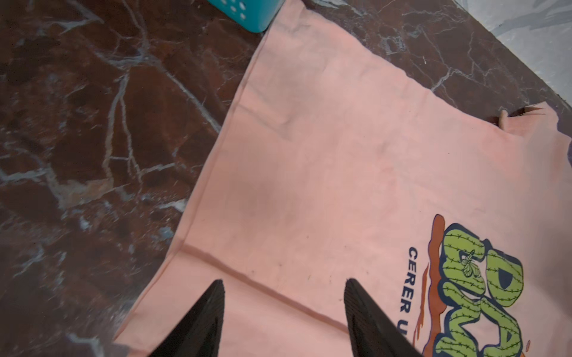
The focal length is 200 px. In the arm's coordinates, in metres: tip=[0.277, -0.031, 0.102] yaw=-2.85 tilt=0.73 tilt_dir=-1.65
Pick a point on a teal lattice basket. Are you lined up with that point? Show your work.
Teal lattice basket: at (247, 15)
Going straight down, the gripper lands at: (251, 260)
Offset right in the picture ≈ -0.014 m
Offset up in the picture ≈ 0.213 m
Picture right, in the arm's axes = (cos(yaw), sin(yaw)) = (cos(-2.85), sin(-2.85)) = (-0.958, -0.287)
Picture up, in the arm's axes = (-sin(yaw), cos(yaw)) = (0.287, -0.958)
Move = offset right × picture right + offset up × picture up = -0.014 × (-0.958, -0.287) + 0.213 × (0.287, -0.958) = (0.075, -0.200) m
New position = tip + move = (0.277, -0.031) + (0.075, -0.200) = (0.352, -0.231) m
Distance to move = √(0.075² + (-0.200)²) = 0.214 m
Lined up (within 0.02 m)? 0.214 ≥ 0.02, so no
